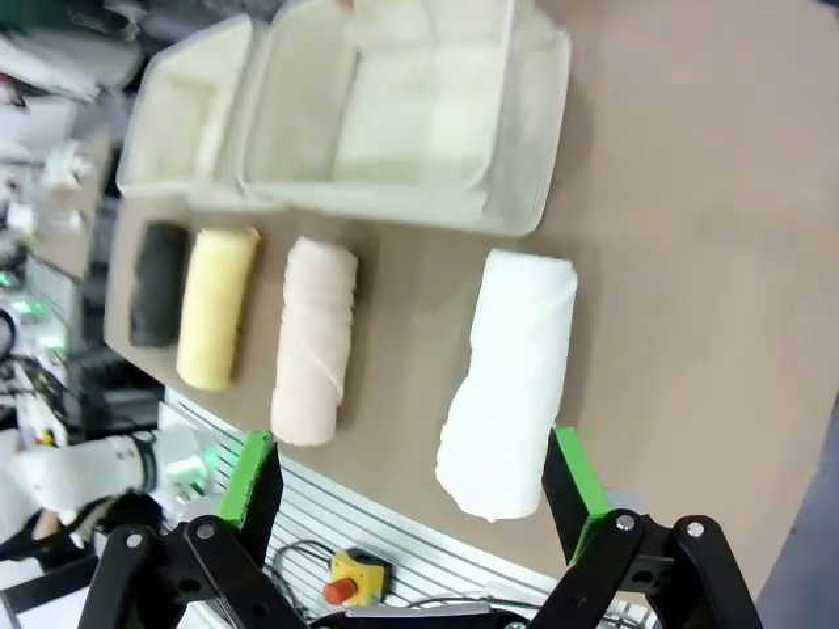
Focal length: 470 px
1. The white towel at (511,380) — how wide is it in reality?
7.7 centimetres
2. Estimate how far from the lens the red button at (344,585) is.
62.1 centimetres
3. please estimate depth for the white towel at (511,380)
35.2 centimetres
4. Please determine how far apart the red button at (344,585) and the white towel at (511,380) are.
47.1 centimetres
